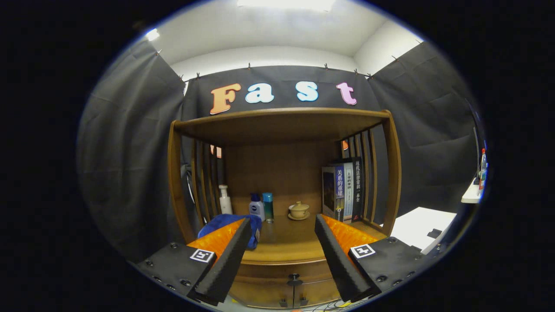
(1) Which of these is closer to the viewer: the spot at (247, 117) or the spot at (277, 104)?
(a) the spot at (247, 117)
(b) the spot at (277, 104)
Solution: a
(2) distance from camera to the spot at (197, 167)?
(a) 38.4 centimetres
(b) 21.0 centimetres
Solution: a
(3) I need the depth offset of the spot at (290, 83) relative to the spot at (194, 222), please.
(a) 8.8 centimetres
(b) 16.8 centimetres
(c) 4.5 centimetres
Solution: b
